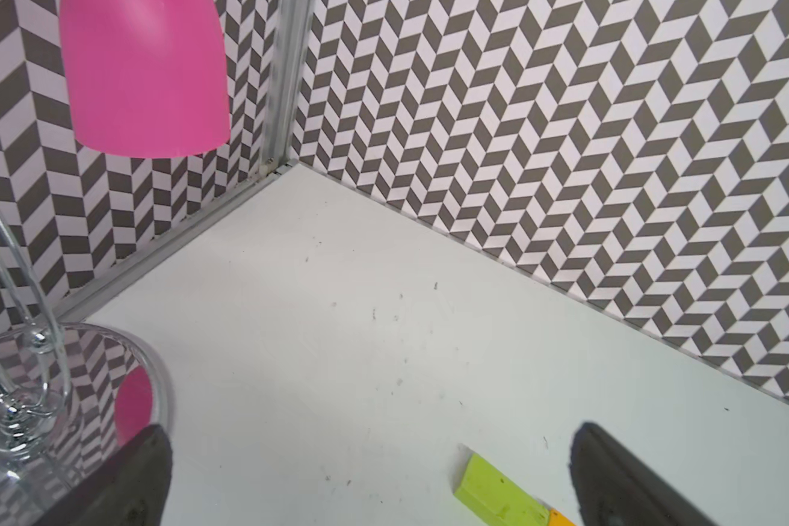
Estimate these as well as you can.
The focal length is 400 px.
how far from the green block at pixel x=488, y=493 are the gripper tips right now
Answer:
That's about 25.9 centimetres.
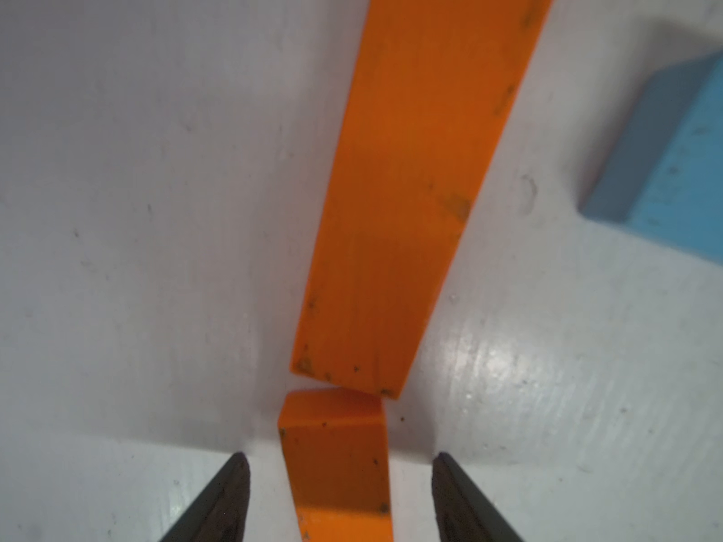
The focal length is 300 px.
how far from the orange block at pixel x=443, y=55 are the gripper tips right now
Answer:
That's about 10.0 centimetres.
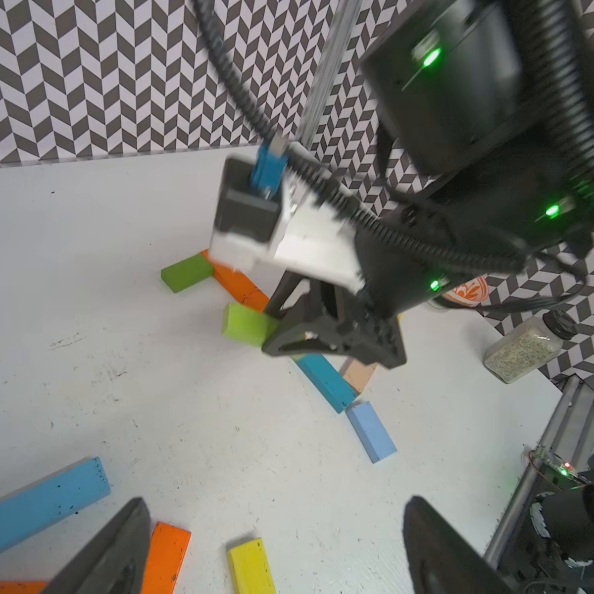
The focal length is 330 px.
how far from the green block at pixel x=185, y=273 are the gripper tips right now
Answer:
That's about 35.9 centimetres.
